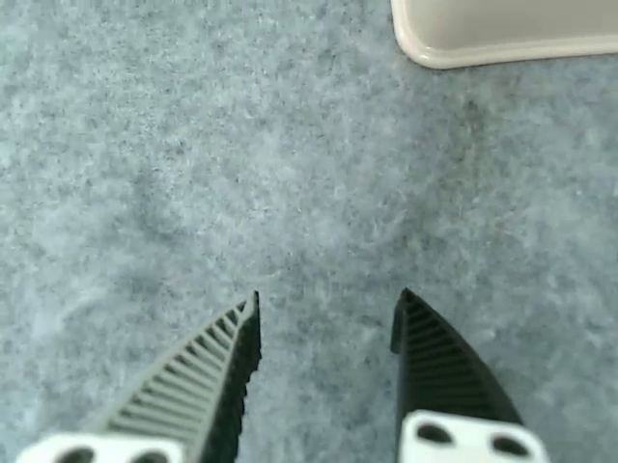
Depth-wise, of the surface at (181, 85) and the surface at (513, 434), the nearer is the surface at (513, 434).
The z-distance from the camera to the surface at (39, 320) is 0.159 m.
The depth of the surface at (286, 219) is 0.162 m.
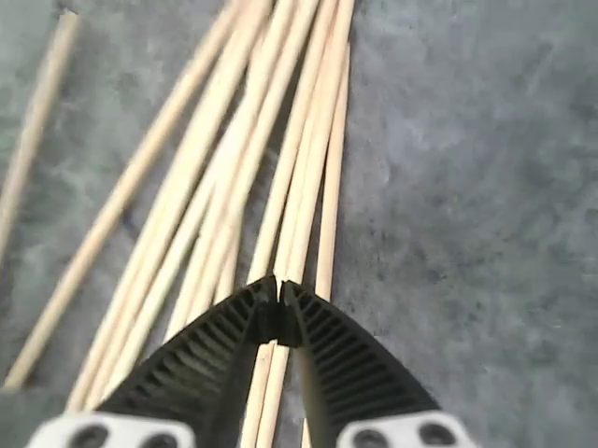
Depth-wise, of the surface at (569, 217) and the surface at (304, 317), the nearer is the surface at (304, 317).
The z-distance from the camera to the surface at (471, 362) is 0.156 m.
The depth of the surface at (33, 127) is 0.179 m.
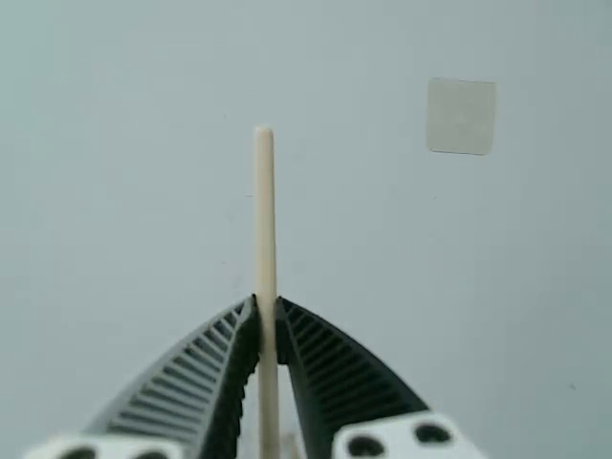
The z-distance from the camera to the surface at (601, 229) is 0.358 m.
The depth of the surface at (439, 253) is 0.340 m.
